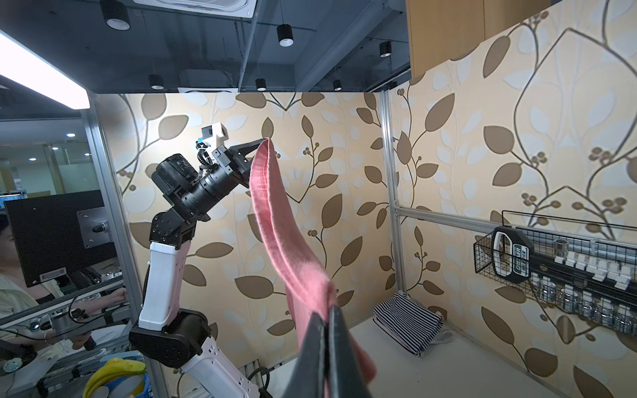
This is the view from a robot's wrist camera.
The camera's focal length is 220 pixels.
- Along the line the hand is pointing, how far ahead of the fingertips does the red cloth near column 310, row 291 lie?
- roughly 7 millimeters
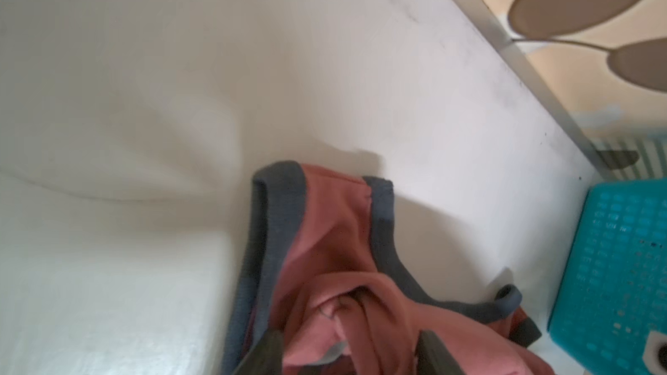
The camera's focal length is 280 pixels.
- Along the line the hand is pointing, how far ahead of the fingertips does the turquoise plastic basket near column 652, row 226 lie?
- roughly 178 millimeters
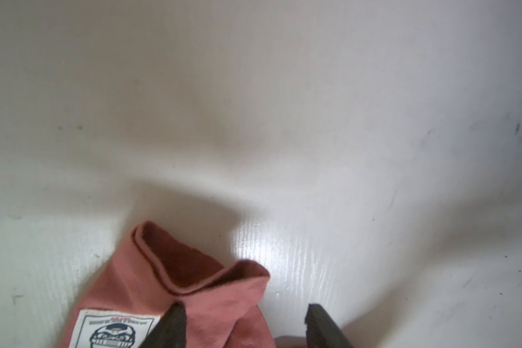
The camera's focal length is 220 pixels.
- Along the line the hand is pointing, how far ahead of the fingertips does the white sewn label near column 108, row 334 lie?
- roughly 16 millimeters
